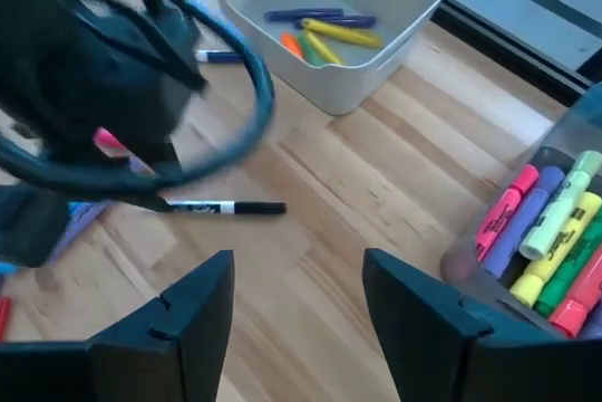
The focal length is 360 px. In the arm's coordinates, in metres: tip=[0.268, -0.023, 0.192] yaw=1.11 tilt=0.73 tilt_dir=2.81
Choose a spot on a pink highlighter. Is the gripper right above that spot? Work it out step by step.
Pink highlighter: at (496, 219)
Where the gripper would land: (309, 311)
Gap right in the picture ≈ 0.157 m
Gap up in the picture ≈ 0.071 m
Picture right, in the arm's axes = (cos(yaw), sin(yaw)) = (cos(1.11), sin(1.11)) = (0.445, 0.896)
Picture up, in the arm's axes = (-sin(yaw), cos(yaw)) = (-0.896, 0.445)
Move = gap right × picture right + gap up × picture up = 0.157 × (0.445, 0.896) + 0.071 × (-0.896, 0.445) = (0.006, 0.172) m
Goal = tip + move = (0.268, -0.023) + (0.006, 0.172) = (0.274, 0.149) m
Length of the move = √(0.006² + 0.172²) = 0.172 m
Lined up (within 0.02 m)? 0.172 ≥ 0.02, so no
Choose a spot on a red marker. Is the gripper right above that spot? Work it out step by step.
Red marker: at (567, 318)
Where the gripper would land: (309, 311)
Gap right in the picture ≈ 0.184 m
Gap up in the picture ≈ -0.008 m
Picture right, in the arm's axes = (cos(yaw), sin(yaw)) = (cos(1.11), sin(1.11)) = (0.445, 0.896)
Picture up, in the arm's axes = (-sin(yaw), cos(yaw)) = (-0.896, 0.445)
Move = gap right × picture right + gap up × picture up = 0.184 × (0.445, 0.896) + (-0.008) × (-0.896, 0.445) = (0.089, 0.161) m
Goal = tip + move = (0.268, -0.023) + (0.089, 0.161) = (0.357, 0.138) m
Length of the move = √(0.089² + 0.161²) = 0.184 m
Lined up (within 0.02 m)? 0.184 ≥ 0.02, so no
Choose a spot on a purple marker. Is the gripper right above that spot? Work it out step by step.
Purple marker: at (496, 261)
Where the gripper would land: (309, 311)
Gap right in the picture ≈ 0.151 m
Gap up in the picture ≈ 0.036 m
Picture right, in the arm's axes = (cos(yaw), sin(yaw)) = (cos(1.11), sin(1.11)) = (0.445, 0.896)
Picture up, in the arm's axes = (-sin(yaw), cos(yaw)) = (-0.896, 0.445)
Move = gap right × picture right + gap up × picture up = 0.151 × (0.445, 0.896) + 0.036 × (-0.896, 0.445) = (0.035, 0.151) m
Goal = tip + move = (0.268, -0.023) + (0.035, 0.151) = (0.303, 0.128) m
Length of the move = √(0.035² + 0.151²) = 0.155 m
Lined up (within 0.02 m)? 0.155 ≥ 0.02, so no
